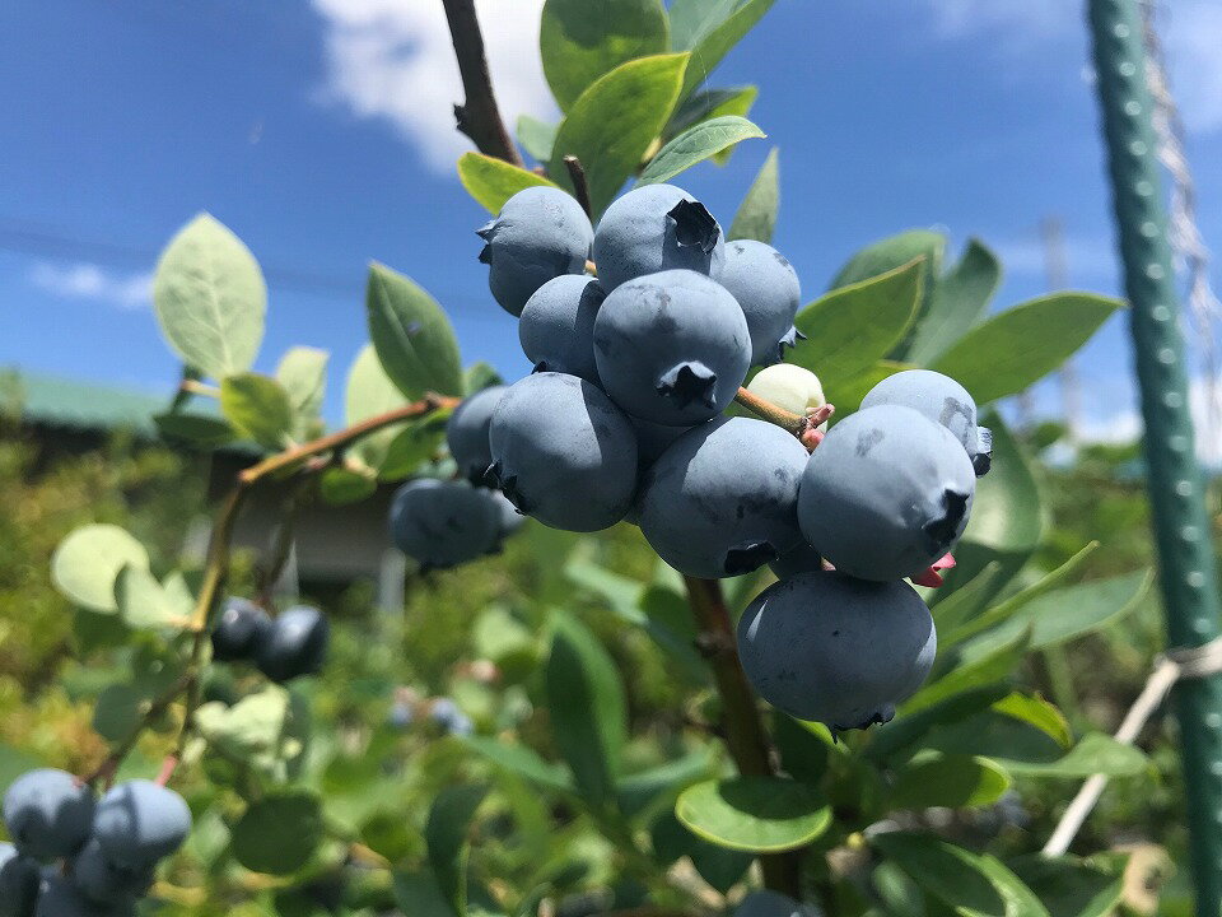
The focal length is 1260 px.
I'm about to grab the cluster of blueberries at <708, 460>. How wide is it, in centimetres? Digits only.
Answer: 5.0
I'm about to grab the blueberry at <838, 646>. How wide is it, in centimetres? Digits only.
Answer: 1.6
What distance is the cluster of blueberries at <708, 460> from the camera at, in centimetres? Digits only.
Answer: 10.4
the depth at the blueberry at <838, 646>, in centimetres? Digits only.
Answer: 10.3
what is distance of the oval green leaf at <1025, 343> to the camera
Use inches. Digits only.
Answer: 5.3
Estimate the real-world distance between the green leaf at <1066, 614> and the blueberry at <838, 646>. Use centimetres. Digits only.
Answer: 7.1
